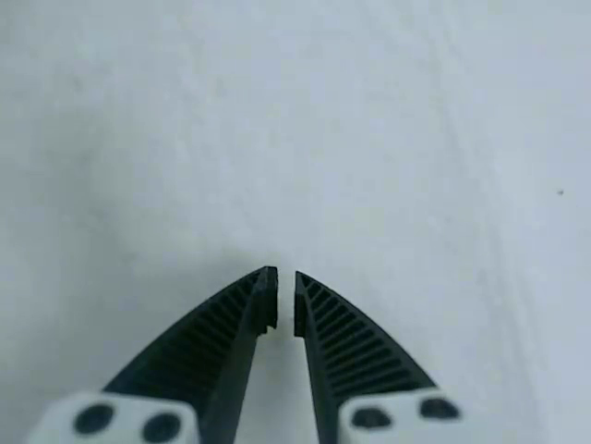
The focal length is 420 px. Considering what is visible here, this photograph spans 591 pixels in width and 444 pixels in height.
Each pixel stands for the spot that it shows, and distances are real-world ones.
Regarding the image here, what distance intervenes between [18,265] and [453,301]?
0.153 metres

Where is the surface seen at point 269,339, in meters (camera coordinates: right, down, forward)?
(-0.012, 0.040, 0.143)

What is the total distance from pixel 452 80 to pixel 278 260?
0.086m

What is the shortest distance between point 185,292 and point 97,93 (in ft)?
0.266

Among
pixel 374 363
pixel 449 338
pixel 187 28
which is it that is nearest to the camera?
pixel 374 363

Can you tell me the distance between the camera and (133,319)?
14.4 cm

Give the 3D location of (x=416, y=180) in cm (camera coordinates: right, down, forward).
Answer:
(3.9, -1.4, 14.4)

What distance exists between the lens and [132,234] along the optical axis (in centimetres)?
14.8

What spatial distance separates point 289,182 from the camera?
0.144 meters

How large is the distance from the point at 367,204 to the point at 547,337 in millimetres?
72

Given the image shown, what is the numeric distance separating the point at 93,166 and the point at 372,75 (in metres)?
0.106

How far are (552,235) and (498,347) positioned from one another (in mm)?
42

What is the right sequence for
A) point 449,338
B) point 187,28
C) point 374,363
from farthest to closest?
point 187,28 > point 449,338 > point 374,363

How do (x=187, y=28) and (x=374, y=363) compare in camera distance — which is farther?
(x=187, y=28)

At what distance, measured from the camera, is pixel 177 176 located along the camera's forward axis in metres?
0.149

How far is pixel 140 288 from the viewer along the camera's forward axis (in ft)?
0.476

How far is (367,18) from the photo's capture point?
0.491 feet

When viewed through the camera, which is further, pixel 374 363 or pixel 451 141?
pixel 451 141

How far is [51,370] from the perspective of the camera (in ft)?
0.473

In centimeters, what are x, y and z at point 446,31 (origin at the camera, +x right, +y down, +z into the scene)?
(5.0, -6.7, 14.6)

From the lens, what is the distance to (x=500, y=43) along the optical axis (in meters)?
0.144

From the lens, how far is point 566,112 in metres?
0.142
